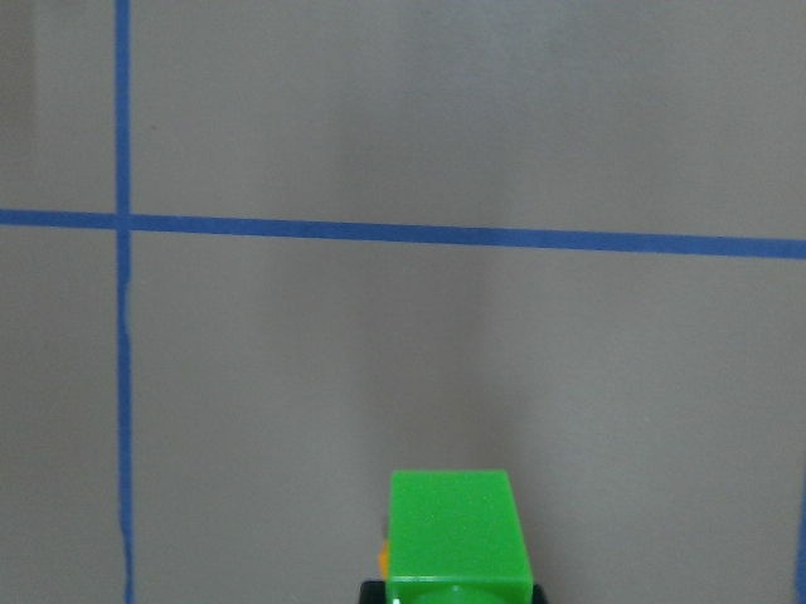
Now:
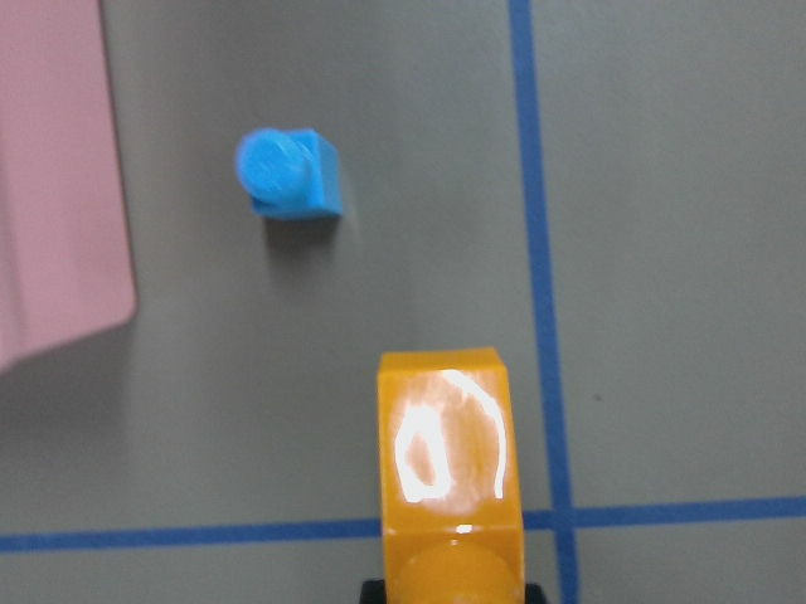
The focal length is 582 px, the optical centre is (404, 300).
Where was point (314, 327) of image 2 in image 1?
out of view
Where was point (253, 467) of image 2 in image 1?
out of view
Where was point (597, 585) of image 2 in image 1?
[152, 279]
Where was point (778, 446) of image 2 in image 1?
[288, 181]
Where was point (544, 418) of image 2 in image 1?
[123, 142]
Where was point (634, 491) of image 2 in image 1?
[182, 206]
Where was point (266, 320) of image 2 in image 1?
out of view
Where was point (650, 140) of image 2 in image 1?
out of view
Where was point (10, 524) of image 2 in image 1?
out of view
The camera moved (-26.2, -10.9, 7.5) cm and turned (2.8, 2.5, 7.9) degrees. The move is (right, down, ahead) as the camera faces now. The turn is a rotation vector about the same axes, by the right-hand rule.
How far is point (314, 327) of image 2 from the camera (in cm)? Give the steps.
Match in image 1: out of view, so can't triangulate
Depth ~ 28.3 cm
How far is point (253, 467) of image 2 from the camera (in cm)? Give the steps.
Match in image 1: out of view, so can't triangulate
Depth ~ 29.0 cm
